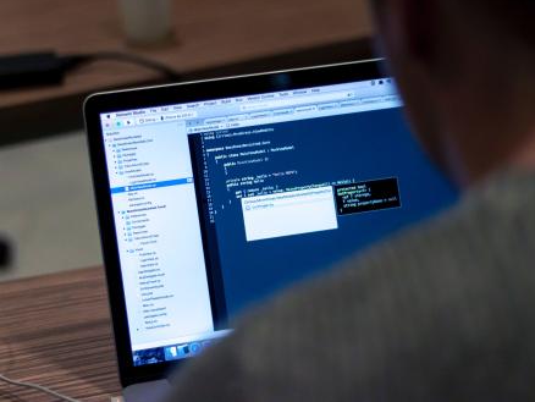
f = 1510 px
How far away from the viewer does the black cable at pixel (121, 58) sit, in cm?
162
